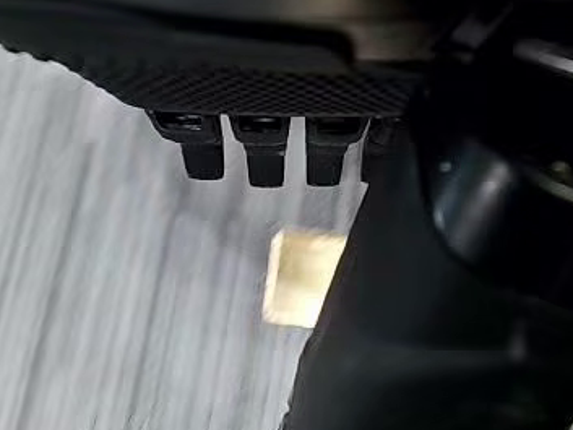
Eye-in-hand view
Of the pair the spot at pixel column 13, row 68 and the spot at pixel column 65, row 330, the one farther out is the spot at pixel column 13, row 68.
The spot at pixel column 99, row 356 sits 651 mm from the camera.
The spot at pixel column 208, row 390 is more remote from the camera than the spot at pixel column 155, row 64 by 549 mm.
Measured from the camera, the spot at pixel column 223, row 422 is 606 mm away.
